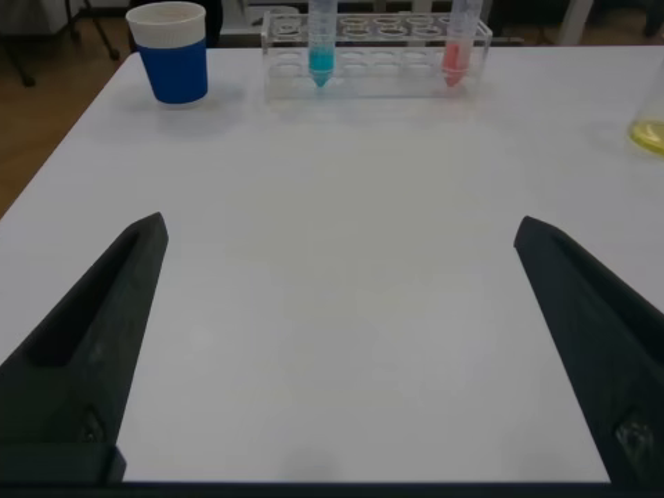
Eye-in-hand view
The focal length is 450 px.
**what is distance of the surface at (139, 38) to the camera
Measure in cm. No need to be exact. Spell it out.**
forty-two centimetres

**Compute the depth difference, the surface at (67, 68) minus the surface at (278, 378). Measure in cm. No need to be exact. Spell it out.**
two hundred nine centimetres

**quick q: the surface at (241, 198) under 16 centimetres from the cam? (yes/no)**
no

**Does the camera see the surface at (554, 191) at a greater distance than the surface at (32, 112)? (yes/no)**
no

**I want to know how far the surface at (655, 26) is from the camera. Measure in cm. No need to be exact. Spell it out.**
two hundred eighty-one centimetres

**I'd like to know the distance between the surface at (32, 112) and the surface at (655, 26). Measure in cm. No need to be exact. Spell it out.**
three hundred fifty-three centimetres

**How much is the distance from the surface at (554, 191) to the surface at (67, 68) (cm)? No need to be exact. Spell it out.**
two hundred seventy-one centimetres

**distance from the surface at (139, 38) to the surface at (278, 378) (cm)? No need to be exact. Spell it out.**
thirty-six centimetres

